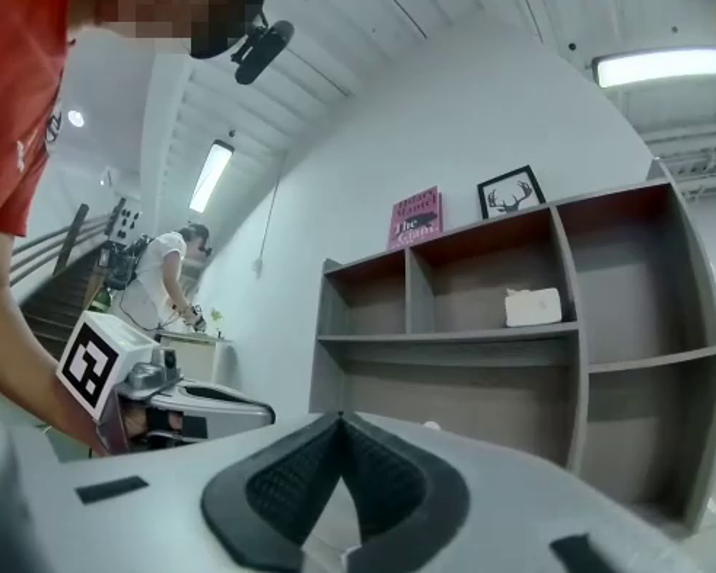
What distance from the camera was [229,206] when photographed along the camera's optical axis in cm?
293.6

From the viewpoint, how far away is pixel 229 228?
2907 mm

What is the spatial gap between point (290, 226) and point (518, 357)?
137.7 centimetres

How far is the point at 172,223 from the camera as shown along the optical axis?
3223mm

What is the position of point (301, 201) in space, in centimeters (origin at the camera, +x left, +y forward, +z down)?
(37.0, 139.4, -56.6)

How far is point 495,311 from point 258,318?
4.398ft

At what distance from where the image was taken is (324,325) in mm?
677

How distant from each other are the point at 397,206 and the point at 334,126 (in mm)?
1167

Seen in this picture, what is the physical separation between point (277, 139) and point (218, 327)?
204.5cm

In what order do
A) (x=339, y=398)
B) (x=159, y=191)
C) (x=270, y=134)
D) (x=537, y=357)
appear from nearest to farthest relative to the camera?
(x=537, y=357)
(x=339, y=398)
(x=270, y=134)
(x=159, y=191)

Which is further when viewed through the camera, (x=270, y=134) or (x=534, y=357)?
(x=270, y=134)

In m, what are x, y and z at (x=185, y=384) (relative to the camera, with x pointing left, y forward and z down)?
(0.175, 0.173, 0.098)

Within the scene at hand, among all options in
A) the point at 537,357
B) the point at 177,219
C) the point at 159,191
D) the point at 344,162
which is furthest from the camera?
the point at 177,219

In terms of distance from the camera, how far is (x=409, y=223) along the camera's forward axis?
64.7cm

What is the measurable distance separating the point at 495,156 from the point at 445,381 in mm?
643

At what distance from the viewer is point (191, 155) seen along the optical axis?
2.012m

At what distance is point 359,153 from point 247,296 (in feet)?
4.307

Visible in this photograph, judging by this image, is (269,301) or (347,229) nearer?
(347,229)

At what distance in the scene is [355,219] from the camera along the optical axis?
0.927m

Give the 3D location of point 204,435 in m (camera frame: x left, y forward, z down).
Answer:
(0.116, 0.124, 0.113)

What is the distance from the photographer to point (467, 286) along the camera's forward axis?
0.524 meters

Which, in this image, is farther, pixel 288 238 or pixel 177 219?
pixel 177 219

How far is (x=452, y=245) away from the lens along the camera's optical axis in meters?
0.492
